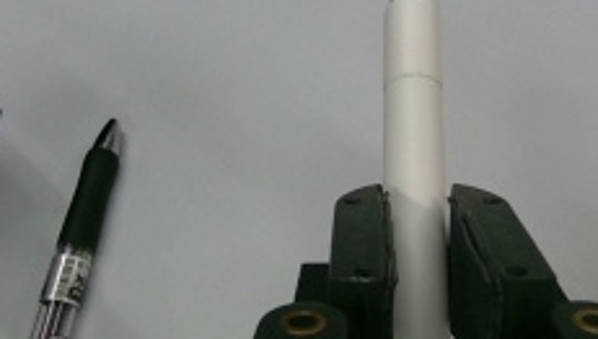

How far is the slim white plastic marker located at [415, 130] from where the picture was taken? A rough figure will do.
Approx. 10 centimetres
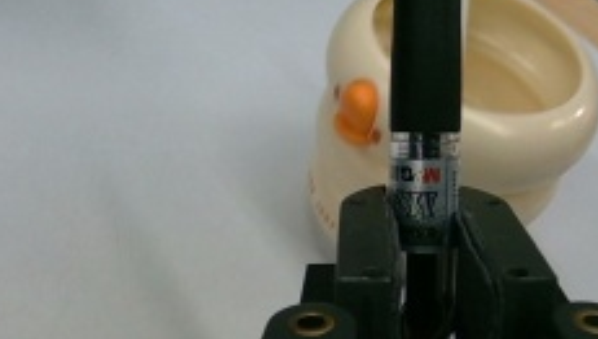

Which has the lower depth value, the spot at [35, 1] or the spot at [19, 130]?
The spot at [19, 130]
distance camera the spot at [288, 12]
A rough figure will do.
Approx. 36 centimetres
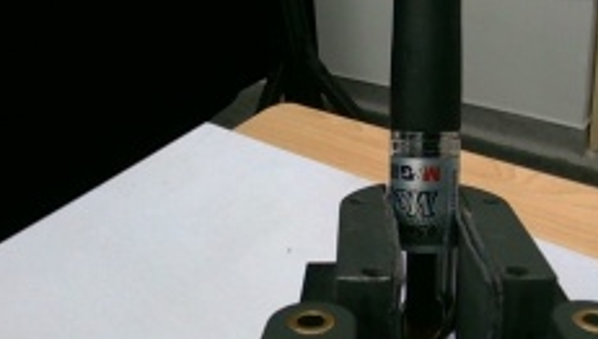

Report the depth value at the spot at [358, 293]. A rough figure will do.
Approx. 7 centimetres
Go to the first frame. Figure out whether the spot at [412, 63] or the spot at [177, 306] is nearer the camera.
The spot at [412, 63]
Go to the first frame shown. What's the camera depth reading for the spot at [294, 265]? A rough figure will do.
Approx. 18 centimetres
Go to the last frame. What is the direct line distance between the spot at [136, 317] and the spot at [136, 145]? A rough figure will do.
Approx. 84 centimetres
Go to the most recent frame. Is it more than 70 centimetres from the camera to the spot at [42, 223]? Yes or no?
No
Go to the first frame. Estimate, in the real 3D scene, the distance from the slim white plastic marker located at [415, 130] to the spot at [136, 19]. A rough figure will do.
Approx. 20 centimetres
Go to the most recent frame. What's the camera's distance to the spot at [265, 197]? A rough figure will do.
Approx. 46 centimetres
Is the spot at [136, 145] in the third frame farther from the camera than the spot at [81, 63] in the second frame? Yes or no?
Yes
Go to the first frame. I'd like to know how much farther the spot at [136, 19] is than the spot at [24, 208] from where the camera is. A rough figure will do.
Approx. 4 centimetres
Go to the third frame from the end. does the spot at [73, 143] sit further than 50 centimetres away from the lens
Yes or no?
No
